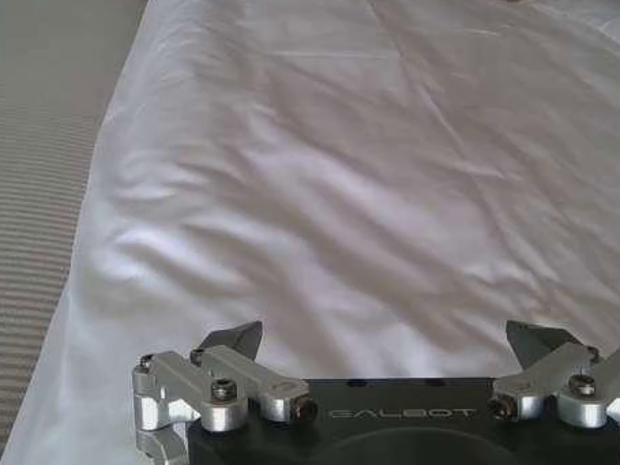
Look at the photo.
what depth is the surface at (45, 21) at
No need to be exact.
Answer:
It's about 1031 millimeters away.
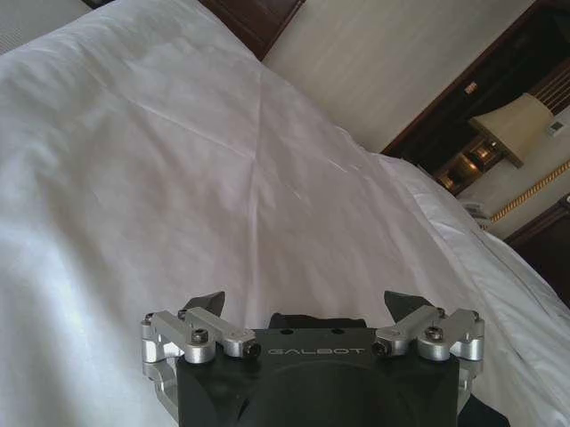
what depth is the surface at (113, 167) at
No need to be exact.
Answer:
It's about 322 millimeters away.
